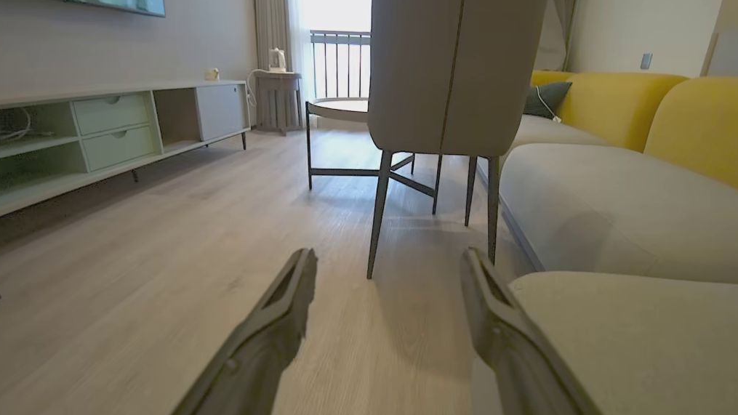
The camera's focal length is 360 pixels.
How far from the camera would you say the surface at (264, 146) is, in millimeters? Depth: 2963 mm.
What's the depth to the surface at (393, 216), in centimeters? The camera is 159 cm from the surface at (393, 216).
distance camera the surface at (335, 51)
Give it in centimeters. 378 cm from the camera.
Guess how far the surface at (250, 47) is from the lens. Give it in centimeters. Depth: 352 cm.
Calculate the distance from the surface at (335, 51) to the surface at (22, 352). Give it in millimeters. approx 3575 mm
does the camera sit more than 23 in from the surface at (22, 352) Yes
